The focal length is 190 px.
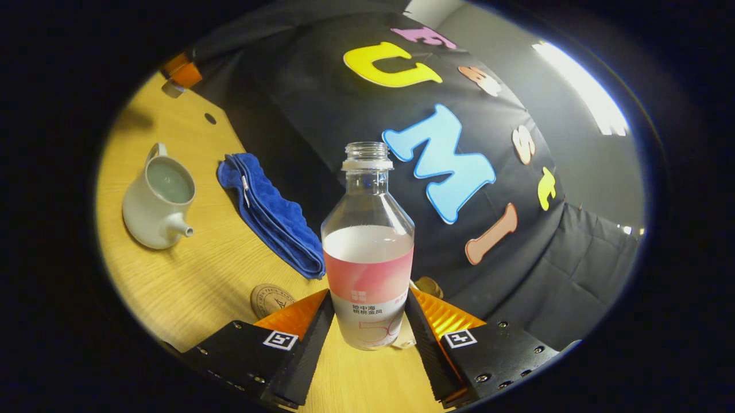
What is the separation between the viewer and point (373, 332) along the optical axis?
0.108 meters

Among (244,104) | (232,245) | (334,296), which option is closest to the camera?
(334,296)

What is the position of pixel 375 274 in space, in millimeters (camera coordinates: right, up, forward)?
(4, -38, 93)

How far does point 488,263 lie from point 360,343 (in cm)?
67.1

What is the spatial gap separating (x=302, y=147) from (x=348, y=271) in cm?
47.5

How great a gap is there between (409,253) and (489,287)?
0.777 m

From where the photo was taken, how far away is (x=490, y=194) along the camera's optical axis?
0.553m

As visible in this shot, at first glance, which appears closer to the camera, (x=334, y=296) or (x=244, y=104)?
(x=334, y=296)

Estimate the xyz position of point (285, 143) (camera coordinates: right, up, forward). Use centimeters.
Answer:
(-24.1, 22.2, 46.0)

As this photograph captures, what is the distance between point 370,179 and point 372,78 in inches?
23.04

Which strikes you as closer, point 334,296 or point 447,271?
point 334,296

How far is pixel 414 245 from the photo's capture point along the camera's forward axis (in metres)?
0.529

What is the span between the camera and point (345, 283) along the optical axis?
9.9 centimetres

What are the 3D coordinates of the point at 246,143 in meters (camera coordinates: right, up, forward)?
(-0.375, 0.234, 0.440)

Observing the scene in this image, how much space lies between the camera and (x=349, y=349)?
22.9 centimetres

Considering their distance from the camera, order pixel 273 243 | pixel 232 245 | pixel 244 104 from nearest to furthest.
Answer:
pixel 232 245
pixel 273 243
pixel 244 104

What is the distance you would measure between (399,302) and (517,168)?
31.92 inches

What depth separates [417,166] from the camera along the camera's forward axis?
0.504m

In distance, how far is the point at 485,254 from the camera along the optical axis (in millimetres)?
576

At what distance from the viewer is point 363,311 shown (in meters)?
0.101

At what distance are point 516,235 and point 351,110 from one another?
826 mm

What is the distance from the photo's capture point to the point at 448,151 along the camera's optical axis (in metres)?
0.513

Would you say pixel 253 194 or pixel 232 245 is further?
pixel 253 194
